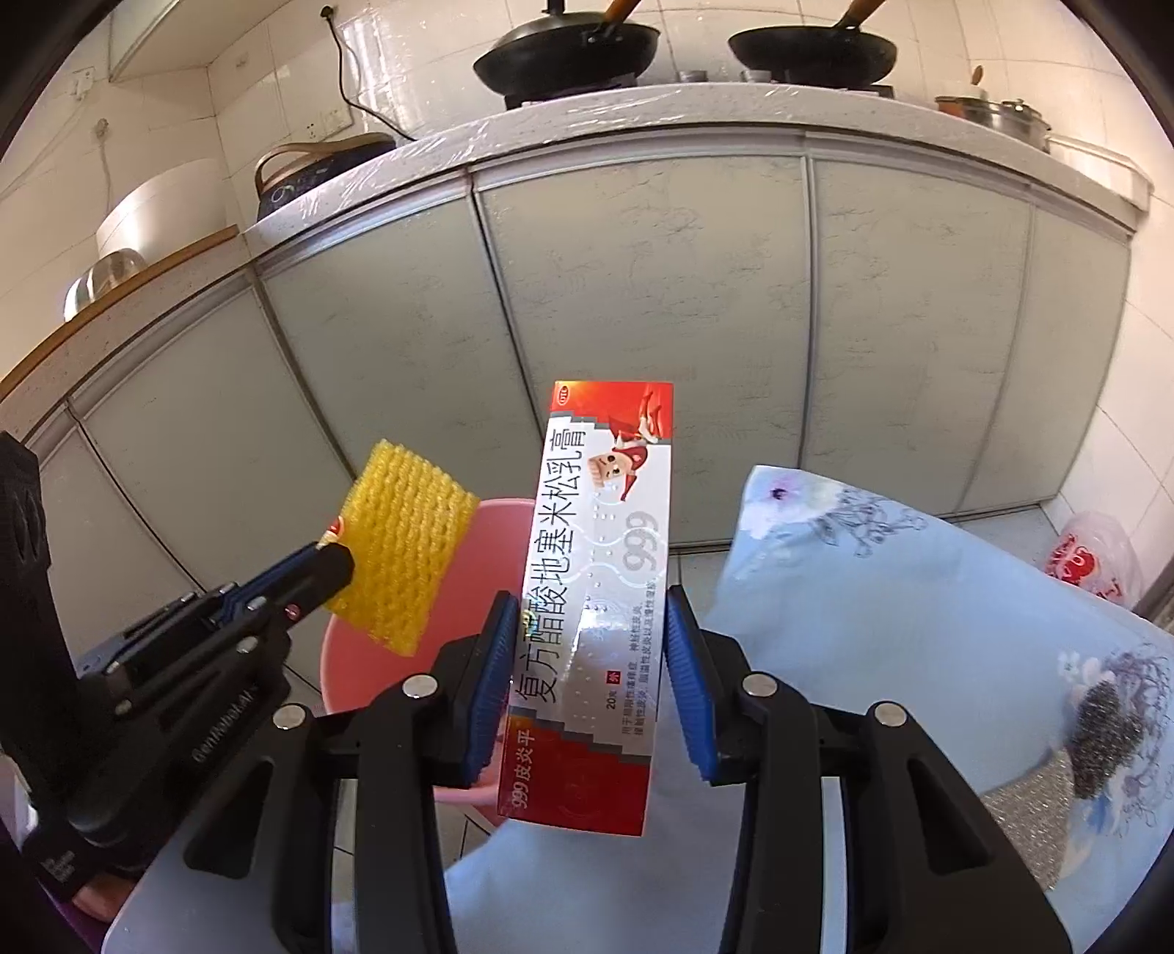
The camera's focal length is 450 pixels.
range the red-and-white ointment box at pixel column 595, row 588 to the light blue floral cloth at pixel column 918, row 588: 23 centimetres
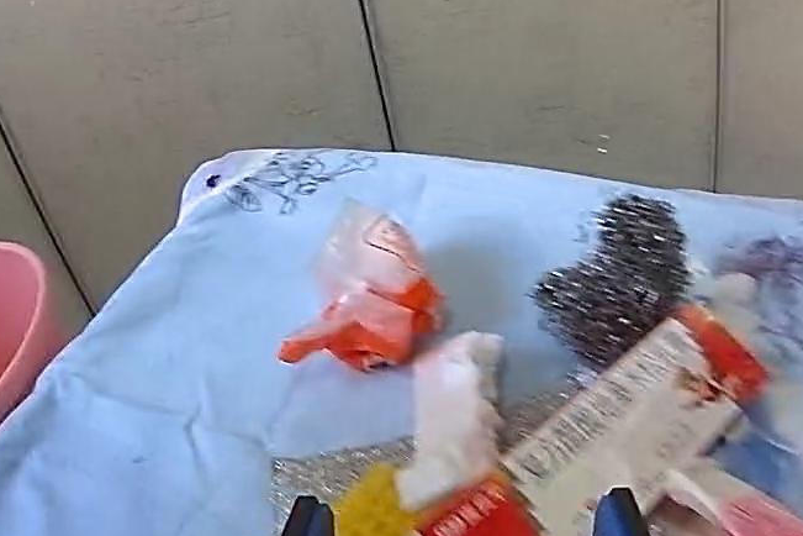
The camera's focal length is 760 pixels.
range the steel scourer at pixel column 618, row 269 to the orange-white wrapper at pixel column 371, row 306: 9 centimetres
